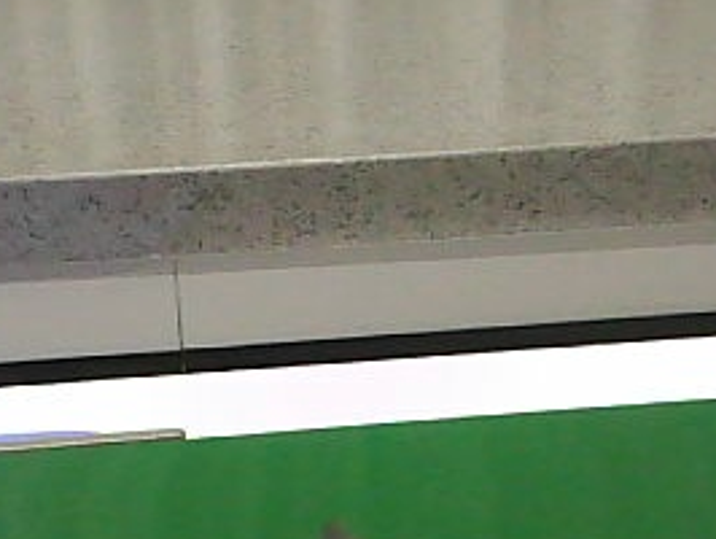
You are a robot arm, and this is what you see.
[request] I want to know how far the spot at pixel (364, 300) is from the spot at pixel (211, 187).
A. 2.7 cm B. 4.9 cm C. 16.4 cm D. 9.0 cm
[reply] D
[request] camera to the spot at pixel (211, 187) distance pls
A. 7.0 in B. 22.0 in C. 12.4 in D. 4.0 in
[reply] B
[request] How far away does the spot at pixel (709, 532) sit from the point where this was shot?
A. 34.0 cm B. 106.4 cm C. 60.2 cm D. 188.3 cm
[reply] A
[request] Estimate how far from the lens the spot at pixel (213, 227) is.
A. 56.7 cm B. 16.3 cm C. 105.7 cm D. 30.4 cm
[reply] A
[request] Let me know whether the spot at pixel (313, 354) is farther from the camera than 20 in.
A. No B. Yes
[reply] B
